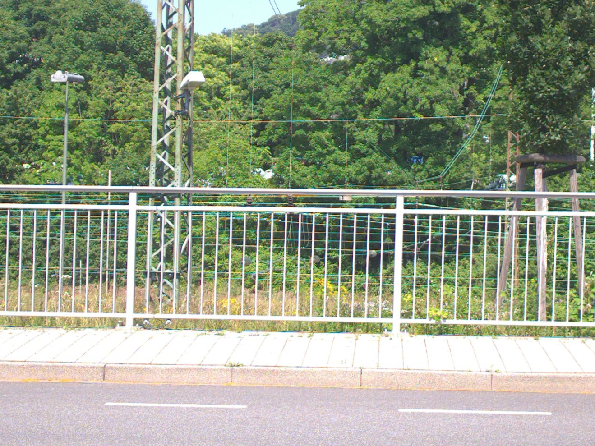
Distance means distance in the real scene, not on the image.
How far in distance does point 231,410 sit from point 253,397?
0.69 metres

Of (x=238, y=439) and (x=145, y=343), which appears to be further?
(x=145, y=343)

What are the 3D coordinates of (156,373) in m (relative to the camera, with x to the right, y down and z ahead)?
(-1.10, 1.17, 12.06)

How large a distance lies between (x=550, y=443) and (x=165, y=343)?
4803mm

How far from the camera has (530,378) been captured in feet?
38.9

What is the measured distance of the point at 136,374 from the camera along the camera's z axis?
12.1 meters

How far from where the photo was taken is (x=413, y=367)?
478 inches

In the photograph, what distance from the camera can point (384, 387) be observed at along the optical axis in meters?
11.9

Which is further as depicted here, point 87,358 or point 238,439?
point 87,358

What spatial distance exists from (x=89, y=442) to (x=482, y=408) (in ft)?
10.0

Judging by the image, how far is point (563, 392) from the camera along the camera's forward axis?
11.8 metres

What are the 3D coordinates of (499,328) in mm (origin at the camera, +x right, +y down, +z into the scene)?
(1889, 982, 14473)

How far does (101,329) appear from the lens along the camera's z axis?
1417 cm

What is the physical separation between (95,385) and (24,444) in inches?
119

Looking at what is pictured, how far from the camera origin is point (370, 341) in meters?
13.6

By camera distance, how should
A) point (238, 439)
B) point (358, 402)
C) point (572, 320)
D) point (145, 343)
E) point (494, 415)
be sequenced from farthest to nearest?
point (572, 320) → point (145, 343) → point (358, 402) → point (494, 415) → point (238, 439)

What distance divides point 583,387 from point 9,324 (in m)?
6.13

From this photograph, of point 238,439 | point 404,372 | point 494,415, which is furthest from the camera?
point 404,372

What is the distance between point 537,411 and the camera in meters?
10.7

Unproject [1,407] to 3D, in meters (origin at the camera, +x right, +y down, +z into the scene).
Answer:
(-1.99, 1.23, 10.40)

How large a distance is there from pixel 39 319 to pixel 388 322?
11.3ft

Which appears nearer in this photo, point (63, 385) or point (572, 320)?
point (63, 385)

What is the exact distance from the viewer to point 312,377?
11976mm
